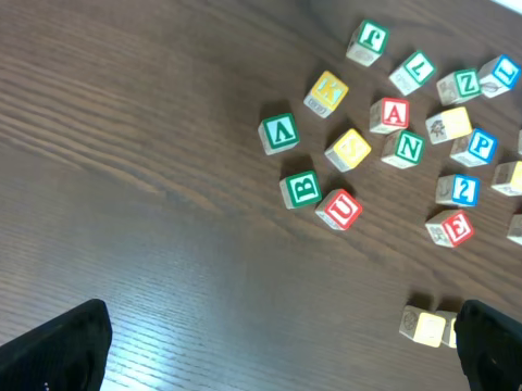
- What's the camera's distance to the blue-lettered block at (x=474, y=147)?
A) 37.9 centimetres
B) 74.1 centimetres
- A
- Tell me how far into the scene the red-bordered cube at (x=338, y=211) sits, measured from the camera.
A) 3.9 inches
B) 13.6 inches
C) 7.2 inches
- B
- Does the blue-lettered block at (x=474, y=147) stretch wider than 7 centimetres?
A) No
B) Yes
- A
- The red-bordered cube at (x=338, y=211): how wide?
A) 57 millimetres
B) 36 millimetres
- B
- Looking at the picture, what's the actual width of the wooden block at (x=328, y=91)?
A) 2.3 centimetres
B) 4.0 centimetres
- B
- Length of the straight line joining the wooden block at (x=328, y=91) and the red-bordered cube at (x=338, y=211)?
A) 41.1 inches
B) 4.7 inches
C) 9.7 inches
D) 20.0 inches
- B
